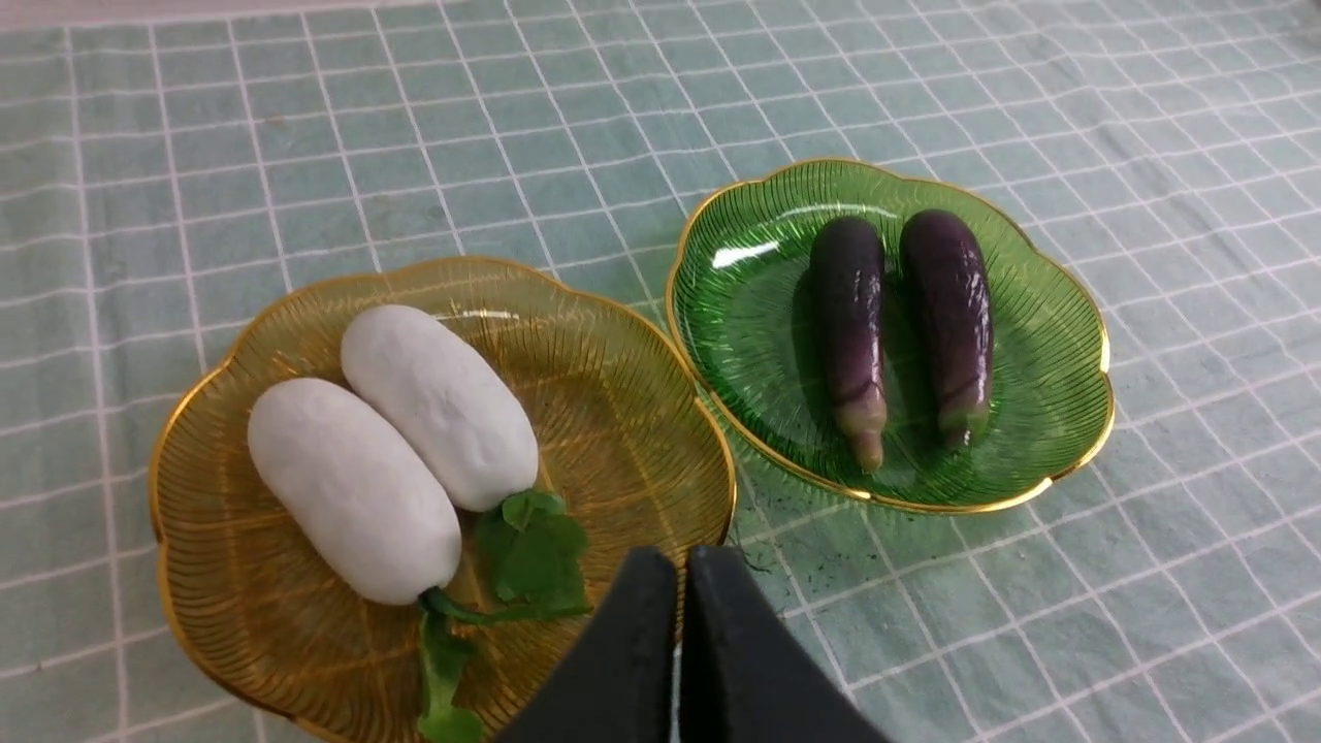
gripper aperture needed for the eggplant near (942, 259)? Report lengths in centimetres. Roughly 3.8 cm.
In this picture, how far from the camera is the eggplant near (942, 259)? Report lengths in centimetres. Roughly 54.3 cm.
